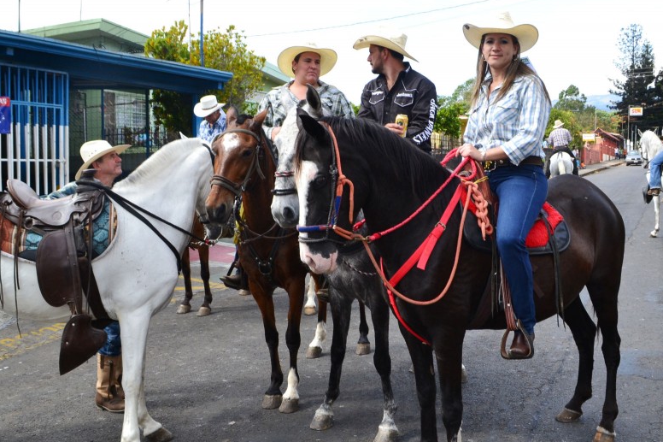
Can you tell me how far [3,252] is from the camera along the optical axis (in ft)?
12.6

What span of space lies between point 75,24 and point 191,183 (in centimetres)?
2401

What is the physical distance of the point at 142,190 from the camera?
414cm

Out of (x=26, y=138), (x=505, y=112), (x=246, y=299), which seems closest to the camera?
(x=505, y=112)

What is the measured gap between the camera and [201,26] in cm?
1636

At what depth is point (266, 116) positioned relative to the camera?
16.6 ft

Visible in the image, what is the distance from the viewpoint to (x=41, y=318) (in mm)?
4001

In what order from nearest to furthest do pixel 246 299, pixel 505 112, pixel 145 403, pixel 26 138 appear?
pixel 505 112 < pixel 145 403 < pixel 246 299 < pixel 26 138

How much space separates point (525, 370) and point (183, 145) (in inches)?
135

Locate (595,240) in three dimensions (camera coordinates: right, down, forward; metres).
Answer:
(1.76, 0.13, 4.09)

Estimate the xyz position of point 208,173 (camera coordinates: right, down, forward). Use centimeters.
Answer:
(-85, -33, 435)

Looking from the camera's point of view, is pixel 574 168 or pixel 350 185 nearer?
pixel 350 185

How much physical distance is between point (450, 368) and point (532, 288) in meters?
0.67

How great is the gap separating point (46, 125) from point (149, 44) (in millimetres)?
10053

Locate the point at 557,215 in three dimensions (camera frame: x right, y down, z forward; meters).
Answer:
(1.39, -0.03, 3.80)

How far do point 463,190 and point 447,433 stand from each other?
4.37 feet

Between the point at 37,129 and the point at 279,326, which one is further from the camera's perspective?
the point at 37,129

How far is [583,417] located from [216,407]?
2.70m

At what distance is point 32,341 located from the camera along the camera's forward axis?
257 inches

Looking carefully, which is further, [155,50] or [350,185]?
[155,50]

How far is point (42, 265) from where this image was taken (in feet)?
12.3

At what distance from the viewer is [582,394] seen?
171 inches

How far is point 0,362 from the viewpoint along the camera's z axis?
5845 mm
